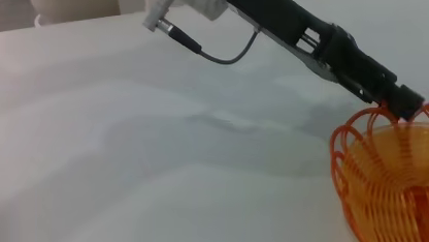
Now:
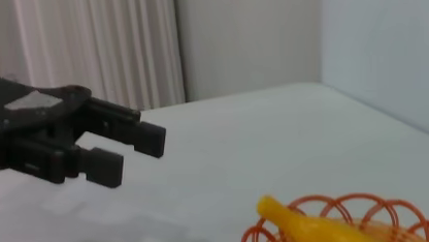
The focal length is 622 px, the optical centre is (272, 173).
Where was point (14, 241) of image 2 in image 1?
[129, 118]
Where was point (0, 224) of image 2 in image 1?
[117, 101]
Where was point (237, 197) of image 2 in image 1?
[331, 93]
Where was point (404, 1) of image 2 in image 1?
out of view
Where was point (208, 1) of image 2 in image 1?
out of view
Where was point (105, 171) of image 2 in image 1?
moved
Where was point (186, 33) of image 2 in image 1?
out of view
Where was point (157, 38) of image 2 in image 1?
out of view
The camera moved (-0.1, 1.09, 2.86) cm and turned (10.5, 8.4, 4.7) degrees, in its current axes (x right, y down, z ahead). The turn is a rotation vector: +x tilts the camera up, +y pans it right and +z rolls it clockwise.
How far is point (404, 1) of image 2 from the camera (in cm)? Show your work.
Match in image 1: out of view, so can't triangulate
Depth by eye ≈ 63.7 cm
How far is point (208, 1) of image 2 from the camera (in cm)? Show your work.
Match in image 1: out of view, so can't triangulate
Depth by eye ≈ 123.3 cm
